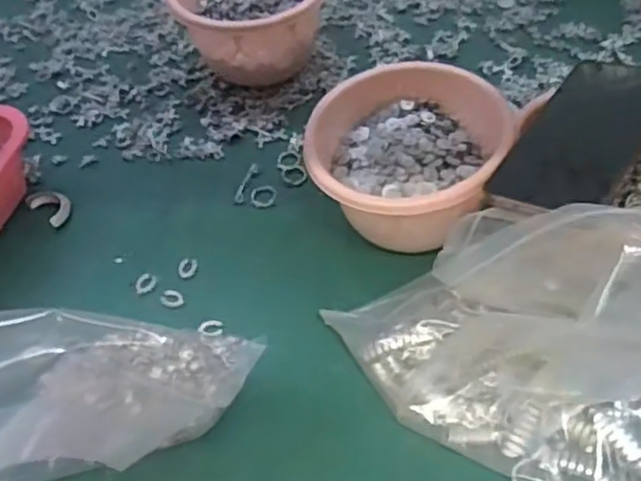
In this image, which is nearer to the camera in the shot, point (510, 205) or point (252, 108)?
point (510, 205)

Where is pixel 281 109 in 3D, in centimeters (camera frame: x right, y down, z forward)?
(-3.7, -12.2, 64.3)

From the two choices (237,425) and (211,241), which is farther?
(211,241)

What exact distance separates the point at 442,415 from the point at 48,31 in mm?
607

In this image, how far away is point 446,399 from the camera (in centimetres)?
41.5

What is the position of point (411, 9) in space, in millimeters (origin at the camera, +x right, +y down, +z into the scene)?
(96, -242, 725)

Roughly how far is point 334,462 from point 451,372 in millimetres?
95

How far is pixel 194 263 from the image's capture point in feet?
1.78

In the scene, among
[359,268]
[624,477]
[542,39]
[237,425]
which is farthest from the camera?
[542,39]

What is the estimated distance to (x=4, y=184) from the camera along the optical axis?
54.0 cm

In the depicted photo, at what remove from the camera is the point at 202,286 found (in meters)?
0.53

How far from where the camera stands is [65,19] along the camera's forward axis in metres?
0.76

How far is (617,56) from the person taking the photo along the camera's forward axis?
2.127ft

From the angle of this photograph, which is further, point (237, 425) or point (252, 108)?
point (252, 108)

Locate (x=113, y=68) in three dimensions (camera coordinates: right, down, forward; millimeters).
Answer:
(-215, -177, 712)

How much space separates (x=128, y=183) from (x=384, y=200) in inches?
9.79

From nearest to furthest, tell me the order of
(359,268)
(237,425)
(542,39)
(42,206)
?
(237,425)
(359,268)
(42,206)
(542,39)

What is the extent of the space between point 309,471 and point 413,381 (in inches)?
3.49

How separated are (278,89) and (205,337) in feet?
0.94

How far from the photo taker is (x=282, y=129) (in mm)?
628

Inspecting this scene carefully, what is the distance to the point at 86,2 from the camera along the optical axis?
78.2cm

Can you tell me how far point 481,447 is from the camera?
412 mm

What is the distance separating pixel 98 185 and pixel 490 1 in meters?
0.44
